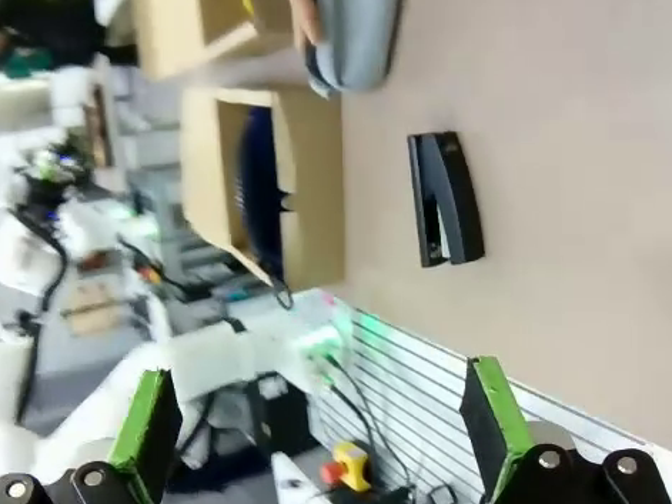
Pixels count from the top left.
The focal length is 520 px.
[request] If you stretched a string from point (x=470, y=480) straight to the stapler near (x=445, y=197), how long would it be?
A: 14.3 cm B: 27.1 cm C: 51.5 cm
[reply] C
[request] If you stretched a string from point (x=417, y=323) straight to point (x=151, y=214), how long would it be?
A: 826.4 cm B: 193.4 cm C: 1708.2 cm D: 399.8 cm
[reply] B
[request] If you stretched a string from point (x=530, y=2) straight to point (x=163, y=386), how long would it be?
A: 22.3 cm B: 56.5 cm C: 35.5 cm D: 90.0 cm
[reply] C
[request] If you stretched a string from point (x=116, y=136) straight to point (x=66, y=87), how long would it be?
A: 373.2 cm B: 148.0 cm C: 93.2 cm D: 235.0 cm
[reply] A
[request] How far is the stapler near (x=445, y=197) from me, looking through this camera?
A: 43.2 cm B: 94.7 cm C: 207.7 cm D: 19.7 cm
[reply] A
